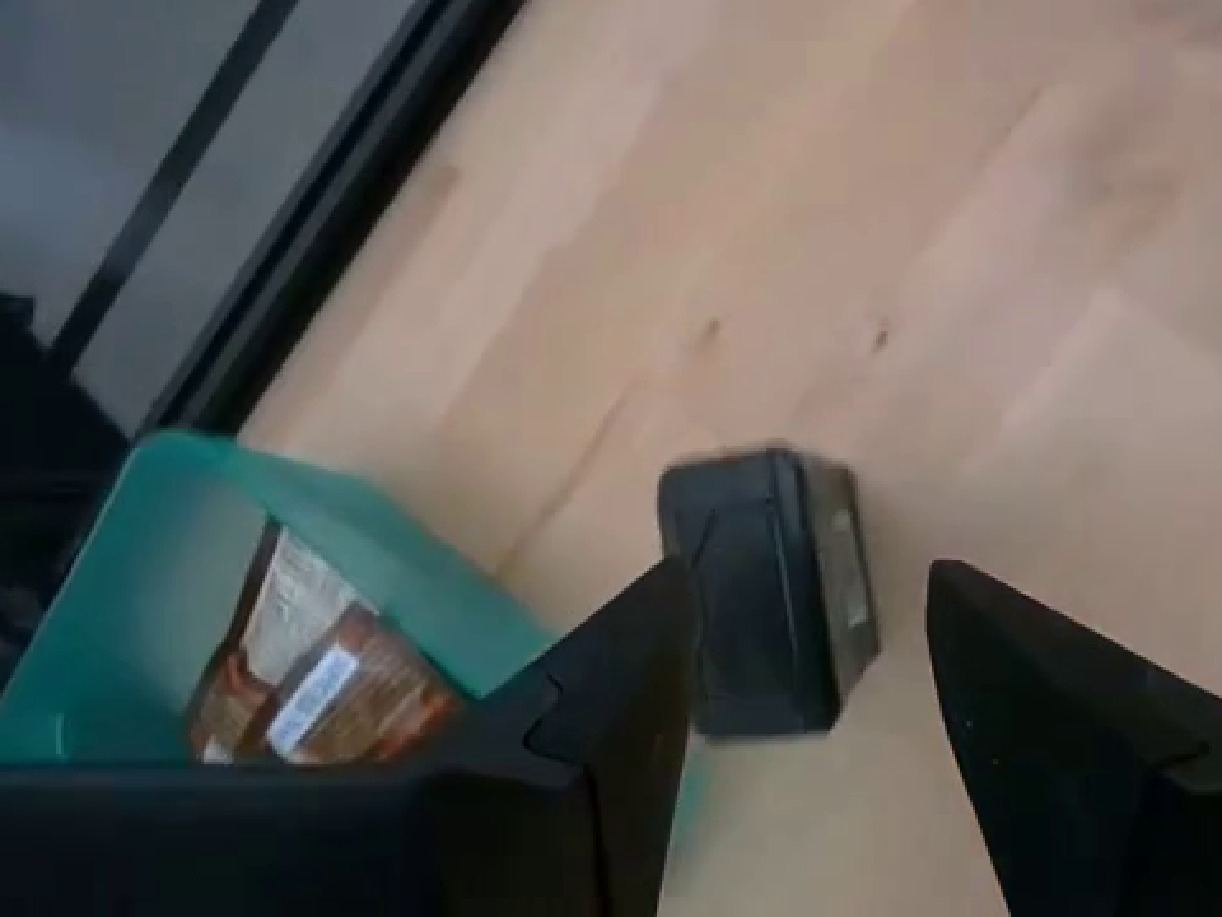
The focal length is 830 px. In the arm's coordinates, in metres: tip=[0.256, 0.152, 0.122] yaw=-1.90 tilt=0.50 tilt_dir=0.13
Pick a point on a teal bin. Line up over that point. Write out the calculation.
Teal bin: at (118, 587)
Spot straight below the gripper: (865, 582)
Gap right in the picture ≈ -0.214 m
Gap up in the picture ≈ -0.002 m
Picture right, in the arm's axes = (cos(yaw), sin(yaw)) = (cos(-1.90), sin(-1.90)) = (-0.323, -0.946)
Picture up, in the arm's axes = (-sin(yaw), cos(yaw)) = (0.946, -0.323)
Move = gap right * picture right + gap up * picture up = -0.214 * (-0.323, -0.946) + (-0.002) * (0.946, -0.323) = (0.067, 0.203) m
Target = tip + move = (0.256, 0.152) + (0.067, 0.203) = (0.323, 0.355) m
Length of the move = sqrt(0.067^2 + 0.203^2) = 0.214 m
Lined up before the move (within 0.02 m)? 0.214 >= 0.02, so no
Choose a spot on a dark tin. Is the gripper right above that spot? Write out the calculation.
Dark tin: at (772, 592)
Spot straight below the gripper: (865, 582)
Gap right in the picture ≈ -0.014 m
Gap up in the picture ≈ 0.001 m
Picture right, in the arm's axes = (cos(yaw), sin(yaw)) = (cos(-1.90), sin(-1.90)) = (-0.323, -0.946)
Picture up, in the arm's axes = (-sin(yaw), cos(yaw)) = (0.946, -0.323)
Move = gap right * picture right + gap up * picture up = -0.014 * (-0.323, -0.946) + 0.001 * (0.946, -0.323) = (0.005, 0.013) m
Target = tip + move = (0.256, 0.152) + (0.005, 0.013) = (0.261, 0.165) m
Length of the move = sqrt(0.005^2 + 0.013^2) = 0.014 m
Lined up (within 0.02 m)? 0.014 < 0.02, so yes
